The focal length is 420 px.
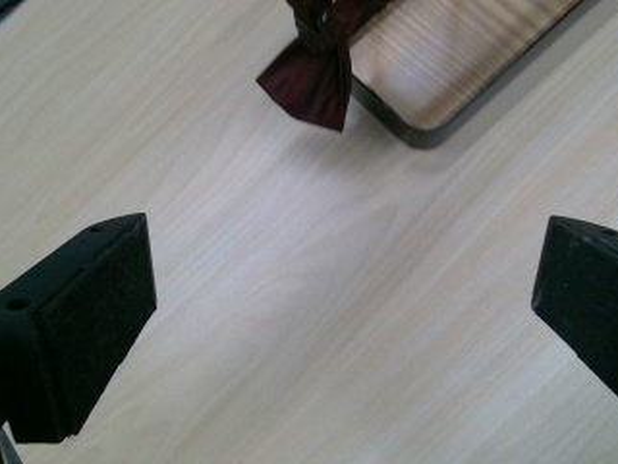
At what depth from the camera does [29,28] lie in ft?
1.189

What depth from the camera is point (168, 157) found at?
1.008ft

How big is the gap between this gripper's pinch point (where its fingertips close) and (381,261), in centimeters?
15.5

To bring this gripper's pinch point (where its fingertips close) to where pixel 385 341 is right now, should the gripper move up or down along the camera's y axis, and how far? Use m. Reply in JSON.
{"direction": "down", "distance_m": 0.064}

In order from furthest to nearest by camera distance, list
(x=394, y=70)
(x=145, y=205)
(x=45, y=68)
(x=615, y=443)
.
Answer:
1. (x=45, y=68)
2. (x=145, y=205)
3. (x=394, y=70)
4. (x=615, y=443)

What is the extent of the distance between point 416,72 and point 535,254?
136 millimetres

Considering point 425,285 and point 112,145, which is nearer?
point 425,285

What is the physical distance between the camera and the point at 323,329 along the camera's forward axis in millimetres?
261

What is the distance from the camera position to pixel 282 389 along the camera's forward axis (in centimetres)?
25.8

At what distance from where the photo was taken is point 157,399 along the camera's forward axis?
27.2 centimetres

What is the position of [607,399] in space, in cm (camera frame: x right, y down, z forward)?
(16.2, 9.1, 22.3)

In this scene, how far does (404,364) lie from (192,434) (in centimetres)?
14.0

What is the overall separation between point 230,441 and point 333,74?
0.226 m

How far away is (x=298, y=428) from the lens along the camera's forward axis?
25.2 centimetres

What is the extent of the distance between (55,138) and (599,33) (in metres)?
0.395

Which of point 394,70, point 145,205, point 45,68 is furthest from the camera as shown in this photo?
point 45,68

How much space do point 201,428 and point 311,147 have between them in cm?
19.5

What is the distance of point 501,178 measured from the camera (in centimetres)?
25.7

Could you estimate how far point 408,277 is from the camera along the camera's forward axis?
10.11 inches

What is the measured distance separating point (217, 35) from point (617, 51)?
0.273 m

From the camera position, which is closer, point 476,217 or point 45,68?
point 476,217

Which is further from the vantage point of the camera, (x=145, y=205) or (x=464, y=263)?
(x=145, y=205)

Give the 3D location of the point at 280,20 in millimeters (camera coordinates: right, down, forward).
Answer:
(-21, -158, 312)

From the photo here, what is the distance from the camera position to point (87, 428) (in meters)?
0.278

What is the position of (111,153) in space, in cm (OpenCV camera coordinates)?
(-15.0, -5.9, 31.8)

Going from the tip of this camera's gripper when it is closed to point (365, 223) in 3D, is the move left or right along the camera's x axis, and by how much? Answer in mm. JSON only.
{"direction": "right", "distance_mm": 25}

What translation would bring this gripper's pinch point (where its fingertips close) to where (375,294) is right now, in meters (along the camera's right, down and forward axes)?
(0.030, 0.037, 0.147)
